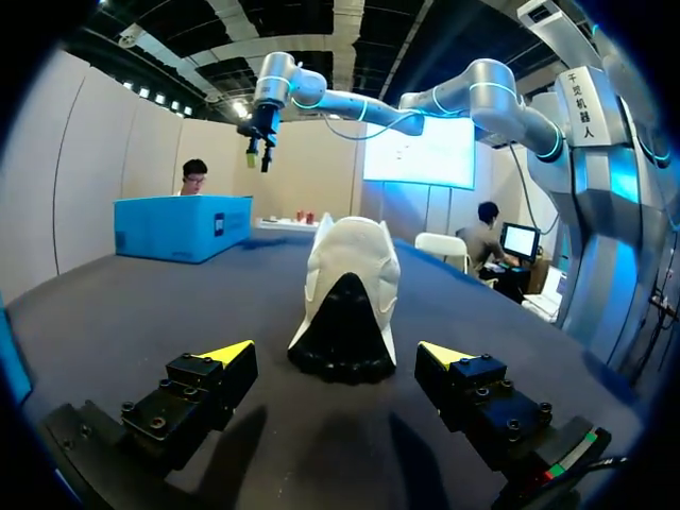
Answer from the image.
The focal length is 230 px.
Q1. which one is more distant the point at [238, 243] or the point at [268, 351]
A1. the point at [238, 243]

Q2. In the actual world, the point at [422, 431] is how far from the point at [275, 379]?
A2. 11.4 centimetres

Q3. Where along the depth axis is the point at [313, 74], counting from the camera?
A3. 49.7 centimetres

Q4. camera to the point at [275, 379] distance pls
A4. 15.1 centimetres

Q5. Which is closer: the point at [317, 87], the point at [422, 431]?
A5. the point at [422, 431]

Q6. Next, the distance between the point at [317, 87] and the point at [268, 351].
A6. 67.9 centimetres

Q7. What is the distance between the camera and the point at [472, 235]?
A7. 180.7 centimetres

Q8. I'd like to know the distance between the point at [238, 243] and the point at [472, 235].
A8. 194.9 centimetres

